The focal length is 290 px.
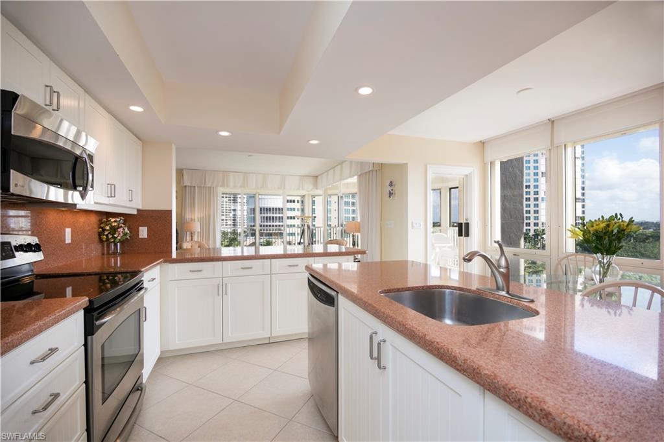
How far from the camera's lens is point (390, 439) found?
104 centimetres

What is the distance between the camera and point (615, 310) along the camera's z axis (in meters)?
1.01

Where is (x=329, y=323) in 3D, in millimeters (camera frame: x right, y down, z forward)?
(-16, 574, 1613)

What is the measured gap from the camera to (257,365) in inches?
98.8

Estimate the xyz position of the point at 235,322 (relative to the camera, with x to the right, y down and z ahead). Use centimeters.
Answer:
(-93, 98, 278)

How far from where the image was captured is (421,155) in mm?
4359

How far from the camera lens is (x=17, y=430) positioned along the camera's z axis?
85cm

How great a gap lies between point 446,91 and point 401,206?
102 inches

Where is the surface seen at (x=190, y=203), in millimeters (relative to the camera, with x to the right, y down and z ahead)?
(-3494, -442, 7156)

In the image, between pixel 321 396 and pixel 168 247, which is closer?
pixel 321 396

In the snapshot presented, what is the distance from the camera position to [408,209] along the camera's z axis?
14.0 ft

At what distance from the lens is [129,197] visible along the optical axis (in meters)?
2.68

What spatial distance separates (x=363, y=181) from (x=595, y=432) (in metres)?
5.29

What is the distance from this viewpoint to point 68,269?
6.32ft

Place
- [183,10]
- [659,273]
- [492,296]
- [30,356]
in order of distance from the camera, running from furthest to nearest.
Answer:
[659,273]
[183,10]
[492,296]
[30,356]

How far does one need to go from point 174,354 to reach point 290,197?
5908 millimetres

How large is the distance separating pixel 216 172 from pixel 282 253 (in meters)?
5.22

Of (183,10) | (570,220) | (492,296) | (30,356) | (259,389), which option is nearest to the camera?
(30,356)

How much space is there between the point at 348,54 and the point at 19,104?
148 cm

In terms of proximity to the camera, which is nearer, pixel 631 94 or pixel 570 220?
pixel 631 94

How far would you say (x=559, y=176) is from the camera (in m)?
3.51

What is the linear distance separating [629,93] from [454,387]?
3.78 metres

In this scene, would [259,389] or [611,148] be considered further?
[611,148]
